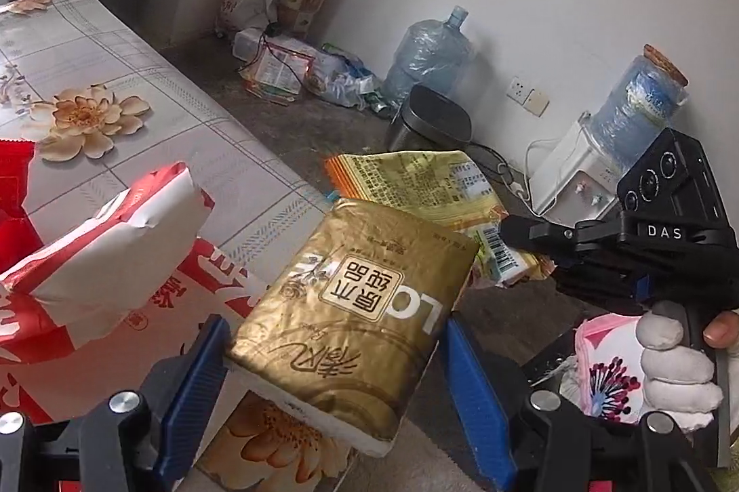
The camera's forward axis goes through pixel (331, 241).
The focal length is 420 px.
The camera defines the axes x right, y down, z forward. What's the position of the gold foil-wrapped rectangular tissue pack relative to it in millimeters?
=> (5, 26, 117)
